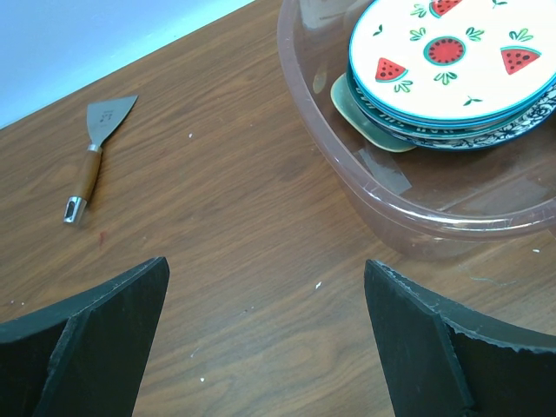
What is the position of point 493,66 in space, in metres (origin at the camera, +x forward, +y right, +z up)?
(0.329, 0.207, 0.142)

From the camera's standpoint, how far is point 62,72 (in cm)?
55.8

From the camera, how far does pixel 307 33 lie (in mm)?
322

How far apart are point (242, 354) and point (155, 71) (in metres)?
0.450

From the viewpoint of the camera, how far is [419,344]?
0.090 metres

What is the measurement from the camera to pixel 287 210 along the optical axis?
1.291 ft

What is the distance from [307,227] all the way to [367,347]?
0.449ft

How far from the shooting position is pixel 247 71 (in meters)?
0.497

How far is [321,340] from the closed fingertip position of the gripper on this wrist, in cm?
21.3

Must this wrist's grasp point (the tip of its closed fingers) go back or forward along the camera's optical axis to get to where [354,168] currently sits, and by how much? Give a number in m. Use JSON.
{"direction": "forward", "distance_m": 0.074}

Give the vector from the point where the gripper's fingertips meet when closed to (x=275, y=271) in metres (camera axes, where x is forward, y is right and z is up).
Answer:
(0.219, 0.000, -0.041)

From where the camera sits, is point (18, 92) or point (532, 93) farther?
point (18, 92)

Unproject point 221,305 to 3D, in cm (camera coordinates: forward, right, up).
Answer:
(36.5, -6.7, -10.1)

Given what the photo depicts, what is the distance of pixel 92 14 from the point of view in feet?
1.678

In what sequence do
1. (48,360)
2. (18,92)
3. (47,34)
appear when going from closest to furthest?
(48,360) → (47,34) → (18,92)

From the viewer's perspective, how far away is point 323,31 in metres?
0.361

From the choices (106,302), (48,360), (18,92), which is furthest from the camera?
(18,92)

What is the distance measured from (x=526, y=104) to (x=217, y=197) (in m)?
0.333

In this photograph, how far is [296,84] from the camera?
26.0 centimetres

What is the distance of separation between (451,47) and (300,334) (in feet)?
1.100

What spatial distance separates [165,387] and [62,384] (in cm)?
30.8

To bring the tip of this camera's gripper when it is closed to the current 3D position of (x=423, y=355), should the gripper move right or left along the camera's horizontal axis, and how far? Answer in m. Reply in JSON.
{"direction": "right", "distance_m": 0.045}

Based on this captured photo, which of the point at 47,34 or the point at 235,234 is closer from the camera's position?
the point at 235,234

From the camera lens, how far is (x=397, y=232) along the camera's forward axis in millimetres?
353

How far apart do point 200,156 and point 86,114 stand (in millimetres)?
232

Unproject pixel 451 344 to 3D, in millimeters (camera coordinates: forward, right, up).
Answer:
(74, 37, -29)

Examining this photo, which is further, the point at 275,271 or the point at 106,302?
the point at 275,271
